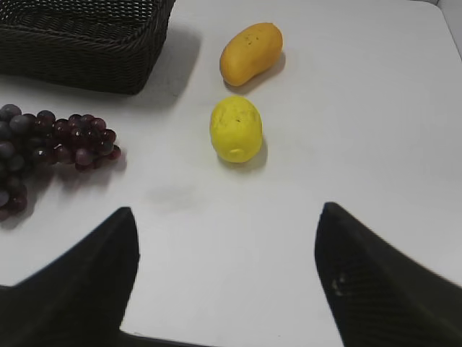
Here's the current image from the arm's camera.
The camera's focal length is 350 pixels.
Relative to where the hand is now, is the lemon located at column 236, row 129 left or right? Right.
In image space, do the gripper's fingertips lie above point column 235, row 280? Yes.
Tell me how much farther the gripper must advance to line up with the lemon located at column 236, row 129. 249 mm.
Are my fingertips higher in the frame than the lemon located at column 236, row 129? No.
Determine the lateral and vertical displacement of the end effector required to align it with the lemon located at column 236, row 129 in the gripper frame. 12 mm right; 50 mm down.
